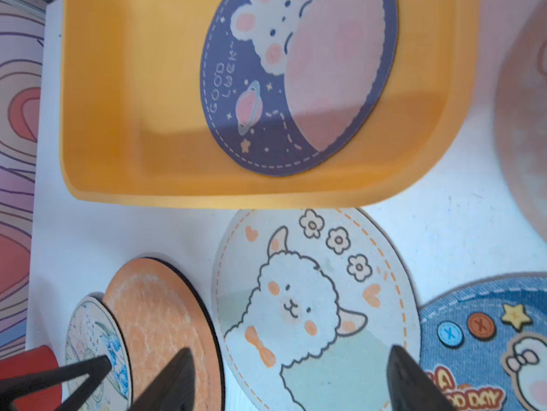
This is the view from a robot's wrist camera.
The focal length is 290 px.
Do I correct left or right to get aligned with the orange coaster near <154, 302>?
Relative to the end effector, the orange coaster near <154, 302> falls on the left.
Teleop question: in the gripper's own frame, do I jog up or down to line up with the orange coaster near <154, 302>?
In the gripper's frame, pointing straight at the orange coaster near <154, 302> requires the gripper to move down.
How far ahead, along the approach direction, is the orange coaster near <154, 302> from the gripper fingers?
The fingertips would come level with the orange coaster near <154, 302> after a forward move of 16.9 centimetres.
